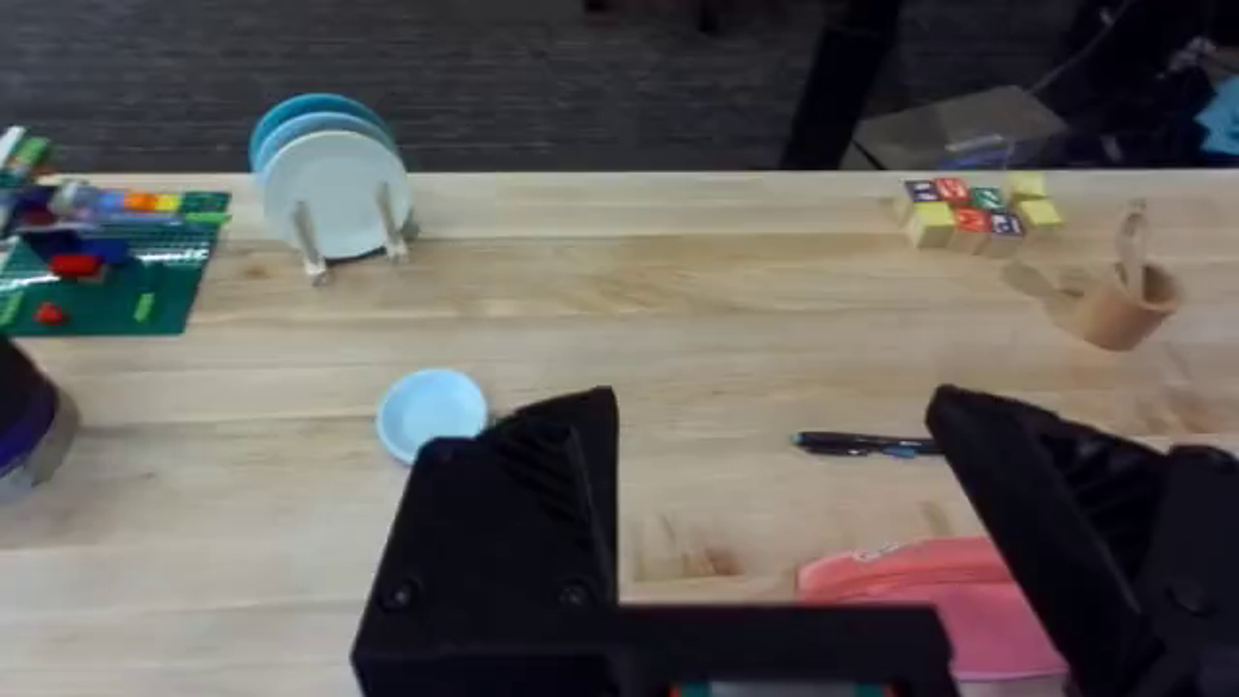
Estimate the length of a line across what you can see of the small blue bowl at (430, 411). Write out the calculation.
Actual size: about 7.9 cm
Edges: (378, 433), (479, 387)
Apparent size = sqrt((479 - 378)^2 + (433 - 387)^2) = 111 px
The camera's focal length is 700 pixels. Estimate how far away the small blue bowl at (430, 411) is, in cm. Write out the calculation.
Distance = focal length * actual size / apparent size = 700 * 7.9 / 111 = 49.8 cm
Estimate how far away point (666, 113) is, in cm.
204.4
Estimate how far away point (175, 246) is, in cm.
61.2
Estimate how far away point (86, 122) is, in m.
1.911
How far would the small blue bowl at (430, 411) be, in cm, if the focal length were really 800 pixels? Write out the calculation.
Distance = focal length * actual size / apparent size = 800 * 7.9 / 111 = 56.9 cm
